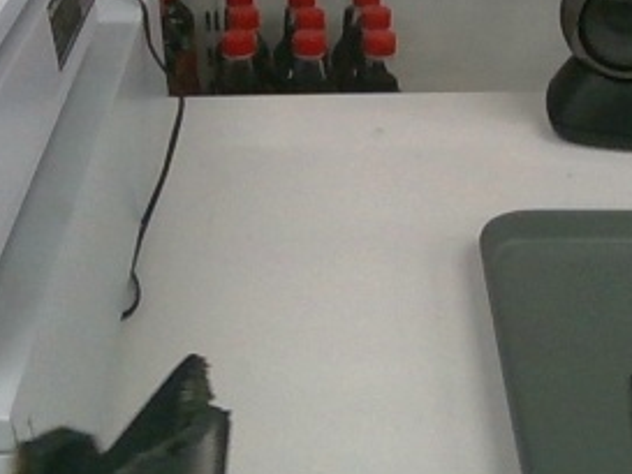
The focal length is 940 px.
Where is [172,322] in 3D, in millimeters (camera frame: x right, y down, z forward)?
(-74, 44, 492)

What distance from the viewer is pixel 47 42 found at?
400mm

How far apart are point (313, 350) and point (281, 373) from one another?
0.074 feet

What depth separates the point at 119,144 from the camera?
0.479 metres

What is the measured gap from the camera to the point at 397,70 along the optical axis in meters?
1.170

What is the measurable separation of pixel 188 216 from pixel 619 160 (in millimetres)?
292

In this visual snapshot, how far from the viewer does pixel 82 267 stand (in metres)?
0.392

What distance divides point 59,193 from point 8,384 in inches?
4.45

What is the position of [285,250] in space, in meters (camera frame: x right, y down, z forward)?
(-0.017, 0.008, 0.548)

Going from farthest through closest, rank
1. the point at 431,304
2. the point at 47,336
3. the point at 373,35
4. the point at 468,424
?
the point at 373,35
the point at 431,304
the point at 468,424
the point at 47,336

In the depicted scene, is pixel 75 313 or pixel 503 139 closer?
pixel 75 313

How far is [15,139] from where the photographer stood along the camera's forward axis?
346mm

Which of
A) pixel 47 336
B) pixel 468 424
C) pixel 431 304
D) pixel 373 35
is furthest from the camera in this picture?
pixel 373 35

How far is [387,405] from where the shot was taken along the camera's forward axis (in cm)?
44.2

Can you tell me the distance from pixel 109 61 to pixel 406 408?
24.6 cm

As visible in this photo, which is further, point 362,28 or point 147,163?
point 362,28

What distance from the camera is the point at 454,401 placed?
0.445 metres

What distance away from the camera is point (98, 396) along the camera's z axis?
416mm

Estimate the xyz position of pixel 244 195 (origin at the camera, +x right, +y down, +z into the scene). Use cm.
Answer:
(-4.5, -2.7, 59.7)

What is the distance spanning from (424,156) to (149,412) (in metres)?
0.562

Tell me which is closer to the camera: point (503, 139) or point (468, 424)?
point (468, 424)

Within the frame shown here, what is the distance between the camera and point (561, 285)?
0.513 metres

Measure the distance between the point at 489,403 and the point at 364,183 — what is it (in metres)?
0.207
